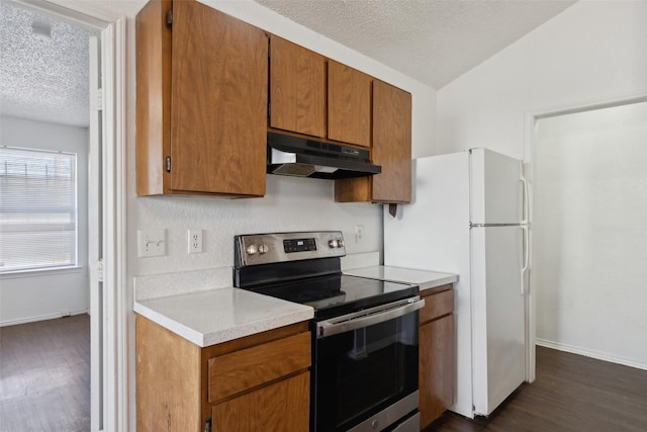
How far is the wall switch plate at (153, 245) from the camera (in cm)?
163.5
